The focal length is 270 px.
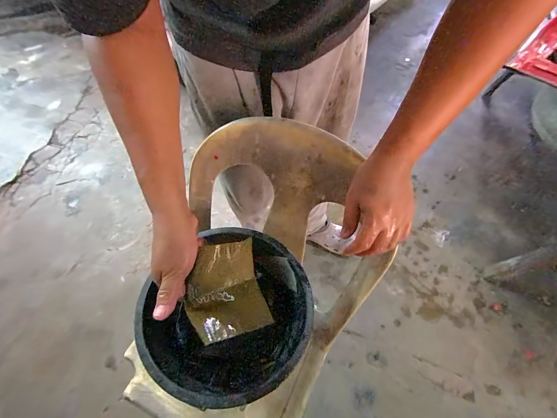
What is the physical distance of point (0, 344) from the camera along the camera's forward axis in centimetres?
87.1

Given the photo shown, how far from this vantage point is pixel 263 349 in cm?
41.9

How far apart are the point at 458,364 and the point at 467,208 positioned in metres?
0.735

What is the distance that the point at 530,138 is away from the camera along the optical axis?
4.731 ft

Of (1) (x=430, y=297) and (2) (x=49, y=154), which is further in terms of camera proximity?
(2) (x=49, y=154)

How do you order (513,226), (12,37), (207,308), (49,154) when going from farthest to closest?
(12,37) > (49,154) > (513,226) > (207,308)

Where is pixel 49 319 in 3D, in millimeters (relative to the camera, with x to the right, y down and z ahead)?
(-785, 376, 931)

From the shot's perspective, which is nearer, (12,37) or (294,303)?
(294,303)

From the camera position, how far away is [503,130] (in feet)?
4.950

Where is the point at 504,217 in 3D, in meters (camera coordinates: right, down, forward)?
(1.086, 0.041, 1.306)

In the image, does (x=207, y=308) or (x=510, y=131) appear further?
(x=510, y=131)

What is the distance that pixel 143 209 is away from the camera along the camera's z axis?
121.5cm

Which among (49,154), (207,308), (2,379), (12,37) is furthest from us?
(12,37)

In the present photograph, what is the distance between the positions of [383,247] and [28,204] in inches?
62.23

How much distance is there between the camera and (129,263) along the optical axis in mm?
1066

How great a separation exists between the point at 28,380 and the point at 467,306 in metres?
1.494

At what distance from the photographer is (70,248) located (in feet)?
3.592

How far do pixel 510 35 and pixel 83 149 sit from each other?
1773mm

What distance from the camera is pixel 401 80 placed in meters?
2.083

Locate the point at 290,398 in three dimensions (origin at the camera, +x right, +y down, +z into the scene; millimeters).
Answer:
(25, 376, 540)

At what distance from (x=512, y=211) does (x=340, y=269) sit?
0.939 metres

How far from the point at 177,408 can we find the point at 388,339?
74.9 cm

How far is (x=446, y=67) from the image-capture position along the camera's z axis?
0.302 metres
